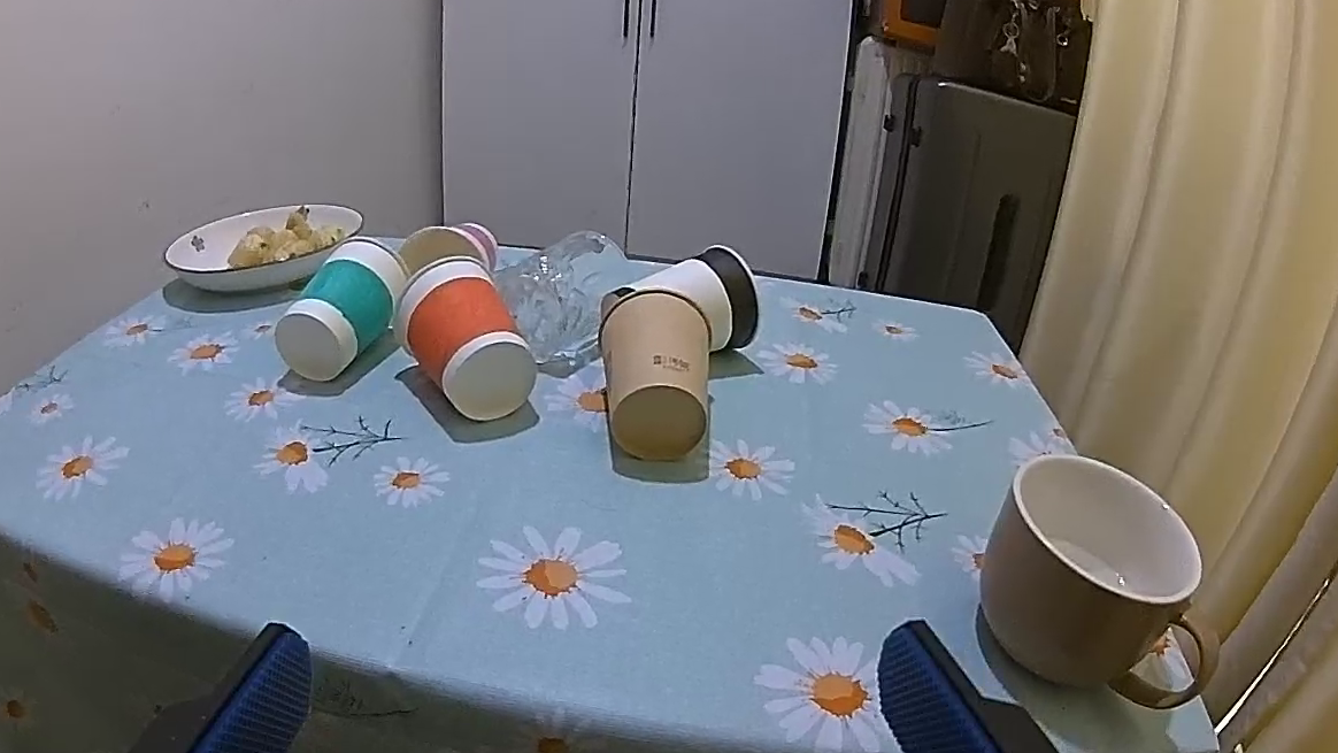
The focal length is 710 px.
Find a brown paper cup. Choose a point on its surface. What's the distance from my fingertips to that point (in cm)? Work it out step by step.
Where the fingertips would meet: pixel (596, 634), depth ≈ 12.9 cm
Brown paper cup: pixel (653, 336), depth ≈ 38.8 cm
Forward = object depth − fingertip depth = 38.8 − 12.9 = 25.9 cm
Right of the fingertips ≈ 3.4 cm
Down from the fingertips ≈ -9.3 cm
Distance = √(forward² + right² + down²) = √(25.9² + 3.4² + (-9.3)²) = 27.7 cm
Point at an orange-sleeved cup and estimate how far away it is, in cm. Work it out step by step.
Pixel: (455, 325)
Edge pixels: (420, 364), (512, 317)
Span in pixels = √((512 − 420)² + (364 − 317)²) = 103 px
Actual span ≈ 6.1 cm
Distance = focal length × actual span / span in pixels = 710 × 6.1 / 103 = 42.0 cm
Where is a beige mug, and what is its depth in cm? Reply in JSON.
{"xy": [1087, 616], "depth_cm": 21.5}
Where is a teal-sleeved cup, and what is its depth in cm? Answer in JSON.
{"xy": [346, 309], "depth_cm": 43.4}
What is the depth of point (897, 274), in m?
1.216
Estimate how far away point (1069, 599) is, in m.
0.220
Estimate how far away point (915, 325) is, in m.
0.576
